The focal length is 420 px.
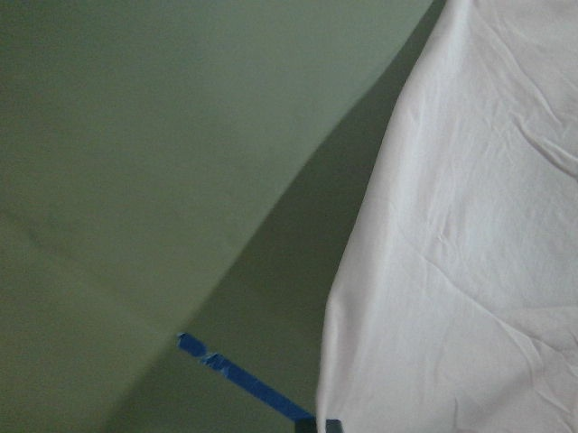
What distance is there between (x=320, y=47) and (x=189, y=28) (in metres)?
0.085

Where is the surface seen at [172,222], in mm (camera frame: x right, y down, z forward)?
(-74, 2, 264)

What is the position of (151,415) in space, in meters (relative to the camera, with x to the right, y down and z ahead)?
(-0.086, 0.123, 0.262)

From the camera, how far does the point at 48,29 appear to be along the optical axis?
25.9 cm

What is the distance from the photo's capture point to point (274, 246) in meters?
0.270

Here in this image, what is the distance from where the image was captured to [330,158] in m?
0.275

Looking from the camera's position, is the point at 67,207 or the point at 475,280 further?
the point at 475,280

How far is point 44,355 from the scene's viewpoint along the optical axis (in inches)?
10.09

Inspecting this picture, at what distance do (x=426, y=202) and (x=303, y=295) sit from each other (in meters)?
0.101

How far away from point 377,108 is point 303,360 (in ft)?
0.564

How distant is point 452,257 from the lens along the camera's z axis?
278mm

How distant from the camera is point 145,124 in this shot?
264 mm

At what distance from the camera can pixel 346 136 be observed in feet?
0.905

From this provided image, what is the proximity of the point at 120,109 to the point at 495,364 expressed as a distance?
294 millimetres

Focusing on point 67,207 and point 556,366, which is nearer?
point 67,207

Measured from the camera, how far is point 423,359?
0.272m

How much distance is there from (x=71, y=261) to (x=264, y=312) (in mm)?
123

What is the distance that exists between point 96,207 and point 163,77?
0.092m

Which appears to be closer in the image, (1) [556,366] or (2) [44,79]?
(2) [44,79]

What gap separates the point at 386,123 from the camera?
27.9 cm

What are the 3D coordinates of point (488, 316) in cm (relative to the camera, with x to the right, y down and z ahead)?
(13.3, 6.5, 28.0)
